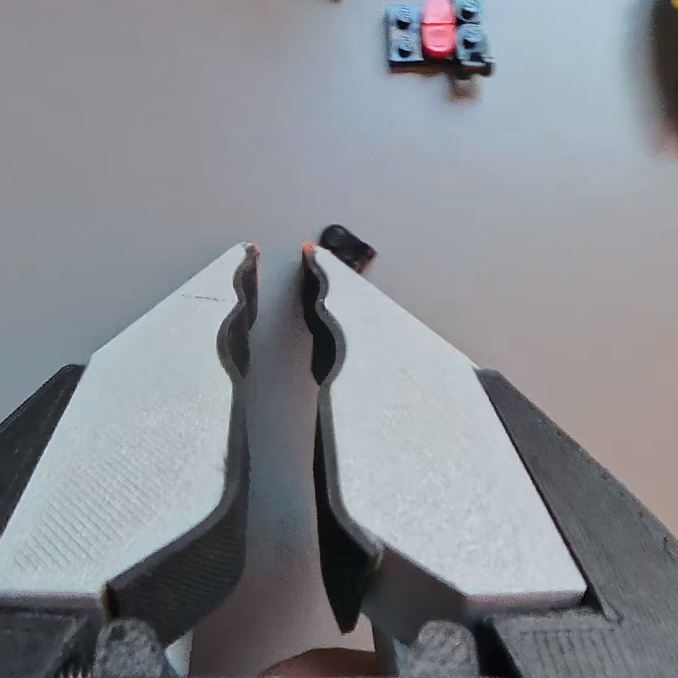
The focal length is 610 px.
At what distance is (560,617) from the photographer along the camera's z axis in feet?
0.218

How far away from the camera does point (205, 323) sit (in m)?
0.103

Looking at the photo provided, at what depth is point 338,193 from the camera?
15.7 centimetres

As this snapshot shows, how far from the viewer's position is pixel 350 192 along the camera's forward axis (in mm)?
157

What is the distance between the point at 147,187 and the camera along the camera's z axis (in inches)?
6.02

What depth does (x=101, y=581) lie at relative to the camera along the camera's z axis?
0.064m

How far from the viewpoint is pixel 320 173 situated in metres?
0.157

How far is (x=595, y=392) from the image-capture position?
157 millimetres

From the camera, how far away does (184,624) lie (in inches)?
2.91
